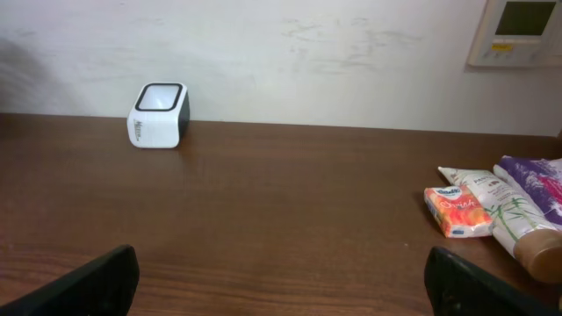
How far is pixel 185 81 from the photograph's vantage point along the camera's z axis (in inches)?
23.45

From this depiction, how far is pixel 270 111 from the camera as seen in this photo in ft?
2.017

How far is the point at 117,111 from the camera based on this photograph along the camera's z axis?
639mm

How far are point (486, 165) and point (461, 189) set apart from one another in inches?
6.36

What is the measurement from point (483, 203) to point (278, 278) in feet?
0.931

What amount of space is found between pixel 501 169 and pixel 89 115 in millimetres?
806

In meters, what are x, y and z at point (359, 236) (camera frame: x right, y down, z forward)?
(0.096, 0.094, 0.338)

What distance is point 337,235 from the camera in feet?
1.107

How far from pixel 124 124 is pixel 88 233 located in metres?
0.338

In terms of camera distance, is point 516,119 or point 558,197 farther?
point 516,119

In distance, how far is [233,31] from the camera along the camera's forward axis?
1.777 ft

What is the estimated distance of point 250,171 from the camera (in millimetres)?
455

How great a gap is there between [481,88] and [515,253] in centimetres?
38.4

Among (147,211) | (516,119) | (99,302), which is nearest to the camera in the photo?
(99,302)

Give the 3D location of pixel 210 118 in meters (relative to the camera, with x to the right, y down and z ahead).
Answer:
(-0.151, -0.087, 0.632)

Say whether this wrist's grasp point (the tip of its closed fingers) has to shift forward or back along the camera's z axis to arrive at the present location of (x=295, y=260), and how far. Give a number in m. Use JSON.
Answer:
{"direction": "forward", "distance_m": 0.211}

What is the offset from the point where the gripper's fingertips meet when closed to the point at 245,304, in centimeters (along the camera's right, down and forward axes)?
(-3.0, 10.1, 16.6)

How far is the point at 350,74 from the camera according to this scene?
0.563 meters

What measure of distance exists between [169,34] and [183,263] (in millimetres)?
448

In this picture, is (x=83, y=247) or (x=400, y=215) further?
(x=400, y=215)

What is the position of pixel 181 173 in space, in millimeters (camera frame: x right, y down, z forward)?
(-153, 25, 449)

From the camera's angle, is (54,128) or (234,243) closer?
(234,243)

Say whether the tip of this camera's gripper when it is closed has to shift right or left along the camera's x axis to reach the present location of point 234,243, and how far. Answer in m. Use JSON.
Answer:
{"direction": "left", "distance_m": 0.051}

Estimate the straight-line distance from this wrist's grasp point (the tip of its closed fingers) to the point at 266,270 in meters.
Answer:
0.215

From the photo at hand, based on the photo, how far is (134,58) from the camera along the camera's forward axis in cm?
58.0

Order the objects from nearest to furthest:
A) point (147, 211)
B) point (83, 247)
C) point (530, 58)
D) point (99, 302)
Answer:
point (99, 302) < point (83, 247) < point (147, 211) < point (530, 58)

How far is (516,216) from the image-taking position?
0.313 metres
